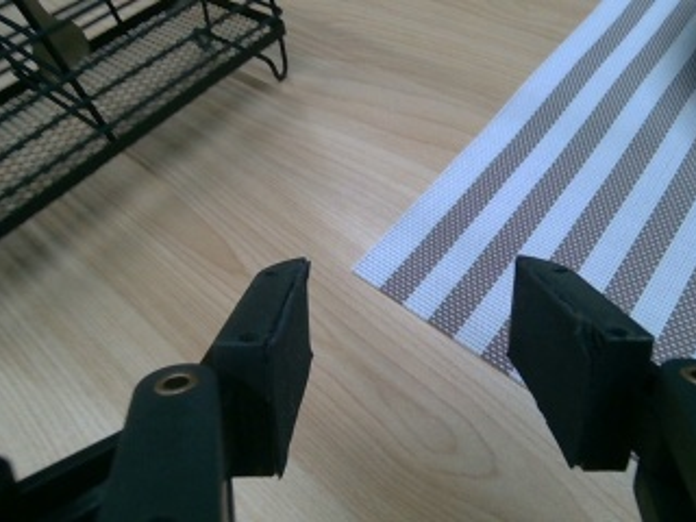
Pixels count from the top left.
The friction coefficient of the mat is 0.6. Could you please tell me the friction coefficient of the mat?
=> It is 0.6.
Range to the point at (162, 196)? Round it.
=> 22 cm
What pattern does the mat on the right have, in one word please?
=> Striped
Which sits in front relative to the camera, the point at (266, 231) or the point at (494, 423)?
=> The point at (494, 423)
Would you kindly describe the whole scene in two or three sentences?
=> The view looks down on a light wood-grain surface, with the two dark jaws of a gripper reaching in from the bottom. A grey and white mat lies at the upper right, and part of a black metal rack with a mesh base stands at the upper left. Nothing is held between the jaws.
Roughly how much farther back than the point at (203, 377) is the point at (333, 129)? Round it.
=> 17 cm
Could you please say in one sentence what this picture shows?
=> A black two-fingered gripper is held open above a wooden surface, with a woven mat on one side and a black wire rack on the other.
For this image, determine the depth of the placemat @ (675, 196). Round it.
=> 19 cm
